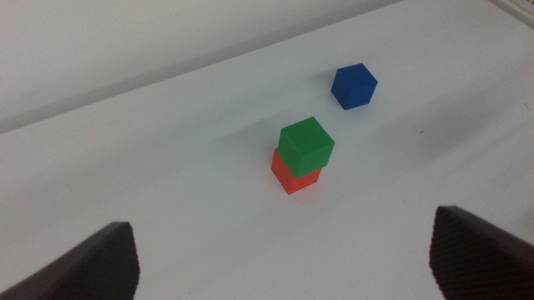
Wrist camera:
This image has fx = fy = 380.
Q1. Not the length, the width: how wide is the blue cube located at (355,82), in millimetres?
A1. 76 millimetres

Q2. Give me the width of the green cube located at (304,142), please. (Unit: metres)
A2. 0.069 metres

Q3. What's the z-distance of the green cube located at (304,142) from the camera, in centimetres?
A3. 46.2 centimetres

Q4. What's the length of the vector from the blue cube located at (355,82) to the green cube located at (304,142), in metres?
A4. 0.206 metres

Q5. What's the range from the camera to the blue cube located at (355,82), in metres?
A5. 0.613 metres

